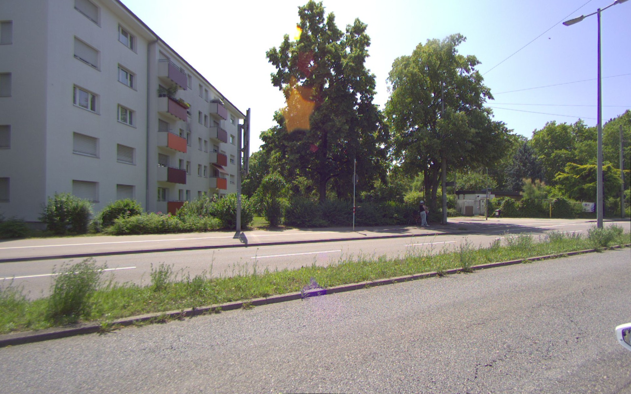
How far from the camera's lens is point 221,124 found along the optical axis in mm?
41431

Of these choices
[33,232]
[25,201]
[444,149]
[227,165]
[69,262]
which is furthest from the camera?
[227,165]

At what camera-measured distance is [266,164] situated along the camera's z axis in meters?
59.2

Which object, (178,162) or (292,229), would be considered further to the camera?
(178,162)

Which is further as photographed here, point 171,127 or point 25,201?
point 171,127

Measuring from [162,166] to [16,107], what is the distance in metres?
9.62

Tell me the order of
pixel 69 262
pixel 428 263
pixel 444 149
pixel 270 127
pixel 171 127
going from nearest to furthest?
pixel 428 263 → pixel 69 262 → pixel 444 149 → pixel 270 127 → pixel 171 127

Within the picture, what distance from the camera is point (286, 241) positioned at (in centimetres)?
1302

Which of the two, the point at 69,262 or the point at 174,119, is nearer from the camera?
the point at 69,262

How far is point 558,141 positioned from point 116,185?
300 ft

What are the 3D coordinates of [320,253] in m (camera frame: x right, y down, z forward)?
(0.08, 1.53, 9.53)

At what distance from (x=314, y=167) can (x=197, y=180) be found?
45.9 feet

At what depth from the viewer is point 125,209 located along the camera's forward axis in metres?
15.4

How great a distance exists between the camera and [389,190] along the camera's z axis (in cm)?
5108

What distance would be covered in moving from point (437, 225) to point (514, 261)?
485 inches

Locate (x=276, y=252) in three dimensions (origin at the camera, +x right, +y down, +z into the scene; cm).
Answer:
(-124, 153, 971)

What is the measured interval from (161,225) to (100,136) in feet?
32.1

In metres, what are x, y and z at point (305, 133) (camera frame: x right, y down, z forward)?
(-0.95, -4.63, 23.73)

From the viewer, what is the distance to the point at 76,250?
392 inches

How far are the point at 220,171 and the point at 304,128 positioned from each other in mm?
16118

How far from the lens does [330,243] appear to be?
12121 millimetres

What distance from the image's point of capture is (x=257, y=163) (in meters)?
56.9

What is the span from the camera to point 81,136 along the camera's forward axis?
63.7 ft
